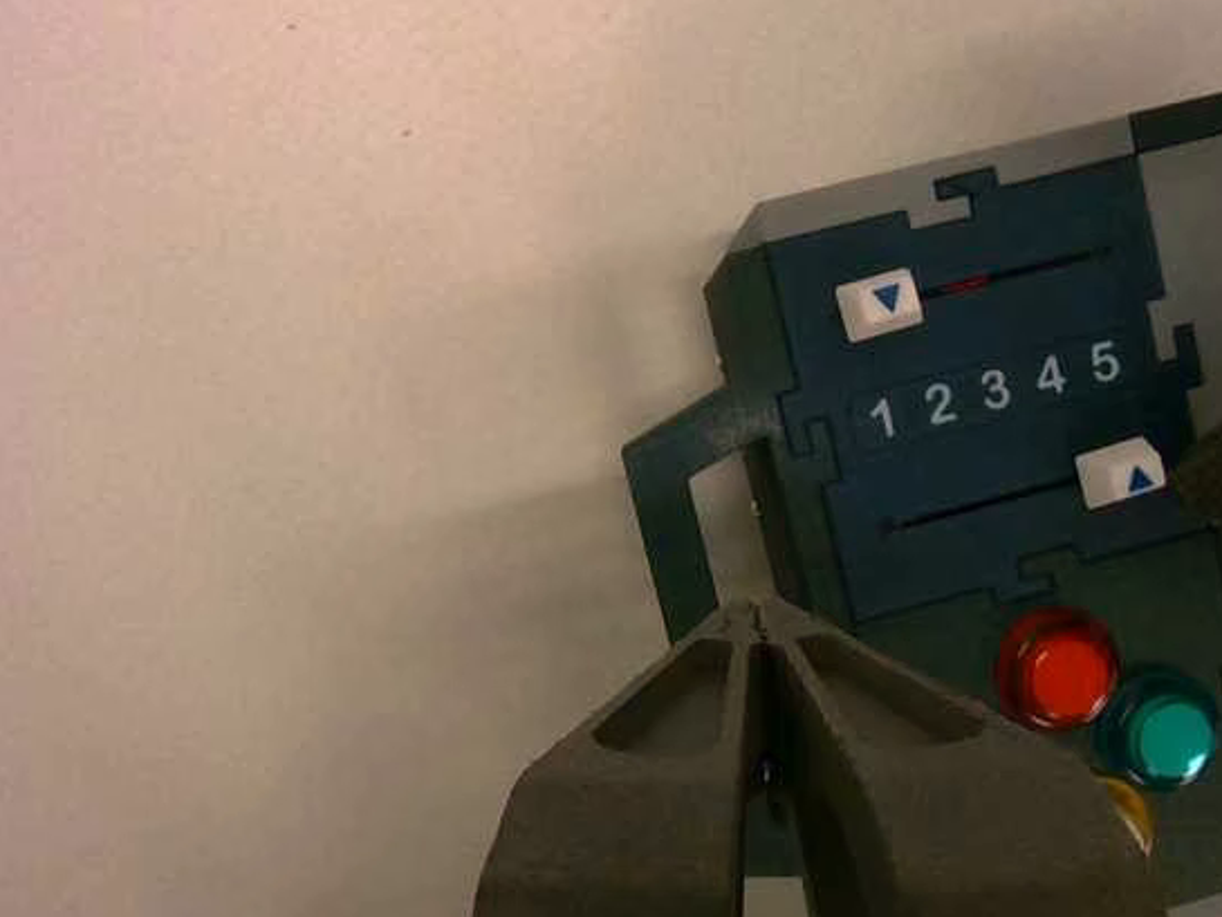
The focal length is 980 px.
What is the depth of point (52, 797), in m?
0.331
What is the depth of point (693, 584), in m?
0.251
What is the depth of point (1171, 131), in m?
0.251
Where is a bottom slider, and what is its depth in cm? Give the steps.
Pixel: (1117, 478)
Edge pixels: (1081, 484), (1160, 459)
Size in the image = √((1160 - 1081)² + (484 - 459)²) = 83 px
Physical size ≈ 2.0 cm
Depth = focal length · physical size / size in the image = 980 · 2.0 / 83 = 23.6 cm
